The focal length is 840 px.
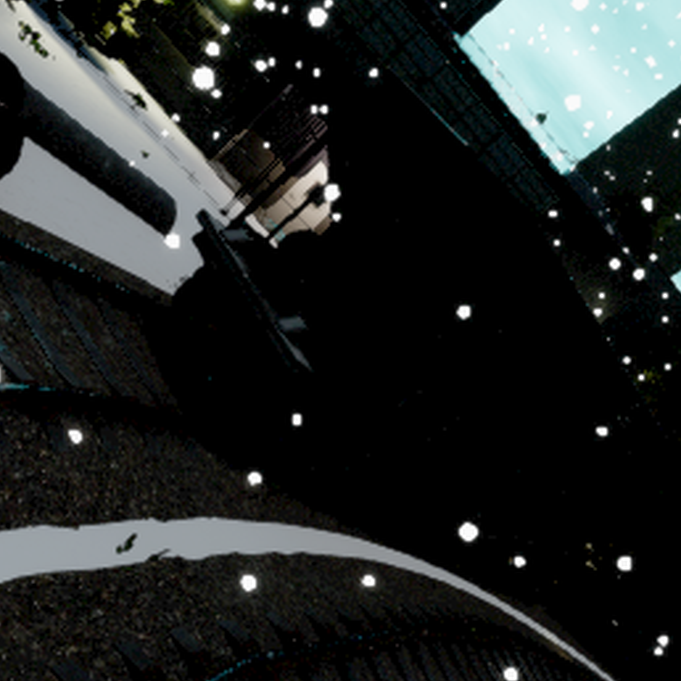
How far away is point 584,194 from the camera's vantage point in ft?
100

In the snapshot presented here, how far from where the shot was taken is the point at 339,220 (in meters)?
11.8

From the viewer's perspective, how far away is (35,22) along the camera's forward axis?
62.2 feet

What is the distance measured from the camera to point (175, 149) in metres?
23.1

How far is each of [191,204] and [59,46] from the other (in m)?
4.83

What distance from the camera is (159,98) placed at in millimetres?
26056

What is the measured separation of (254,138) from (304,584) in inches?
841

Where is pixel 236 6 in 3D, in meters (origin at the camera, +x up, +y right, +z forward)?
(9.82, -3.21, 25.51)

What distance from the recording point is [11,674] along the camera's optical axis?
15.3 ft

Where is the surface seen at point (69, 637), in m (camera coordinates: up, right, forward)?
(-1.98, -1.81, 5.35)

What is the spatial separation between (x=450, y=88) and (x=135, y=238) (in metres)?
15.3

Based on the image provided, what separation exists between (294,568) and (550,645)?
425 inches

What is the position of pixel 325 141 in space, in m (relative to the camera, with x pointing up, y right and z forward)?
(2.52, -0.24, 11.01)

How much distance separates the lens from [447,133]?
10121mm

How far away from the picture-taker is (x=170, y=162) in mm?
21034

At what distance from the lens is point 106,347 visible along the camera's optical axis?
30.2 ft
